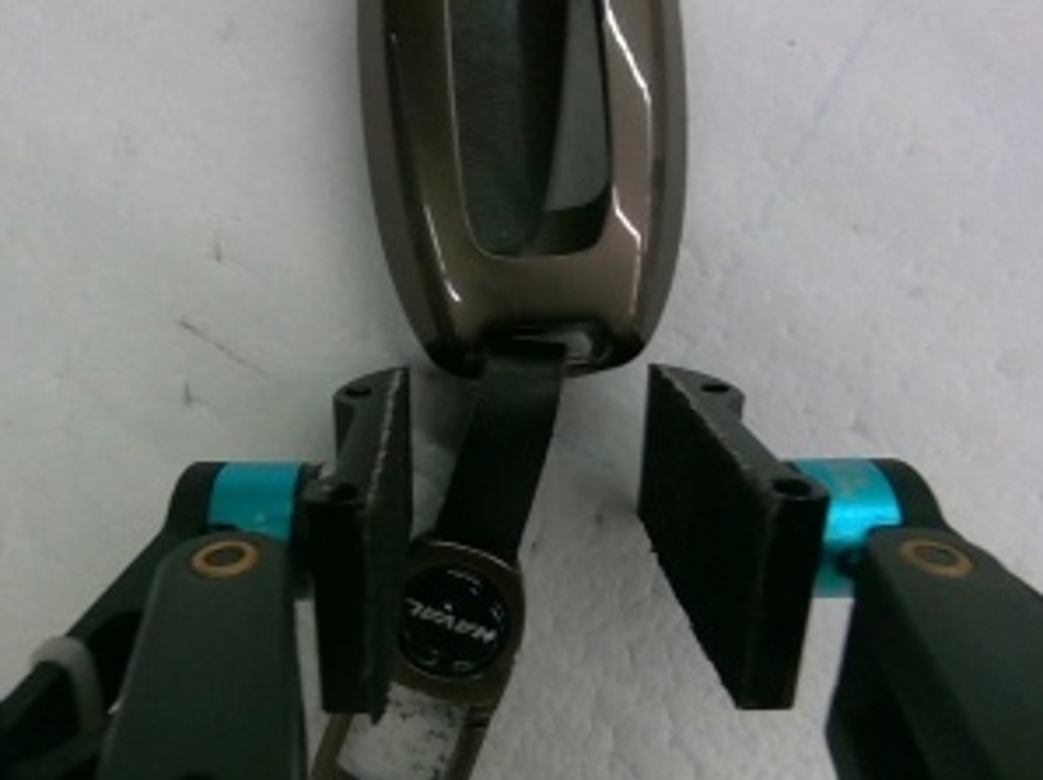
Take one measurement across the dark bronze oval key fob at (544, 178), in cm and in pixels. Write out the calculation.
Real size ≈ 3.9 cm
Edges: (372, 178), (680, 178)
Size in pixels = 680 − 372 = 308 px
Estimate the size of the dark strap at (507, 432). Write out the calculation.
Real size ≈ 2.7 cm
Edges: (475, 547), (533, 341)
Size in pixels = √((533 − 475)² + (547 − 341)²) = 214 px
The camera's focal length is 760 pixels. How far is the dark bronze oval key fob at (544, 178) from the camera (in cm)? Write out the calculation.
Depth = focal length × real size / size in pixels = 760 × 3.9 / 308 = 9.6 cm
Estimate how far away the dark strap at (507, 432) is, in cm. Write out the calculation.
Depth = focal length × real size / size in pixels = 760 × 2.7 / 214 = 9.6 cm
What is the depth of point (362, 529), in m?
0.067
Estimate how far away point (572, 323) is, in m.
0.096
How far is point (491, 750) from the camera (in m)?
0.113
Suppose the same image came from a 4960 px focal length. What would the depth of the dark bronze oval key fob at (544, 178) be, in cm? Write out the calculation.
Depth = focal length × real size / size in pixels = 4960 × 3.9 / 308 = 62.8 cm
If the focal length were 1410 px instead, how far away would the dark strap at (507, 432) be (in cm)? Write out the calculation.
Depth = focal length × real size / size in pixels = 1410 × 2.7 / 214 = 17.8 cm
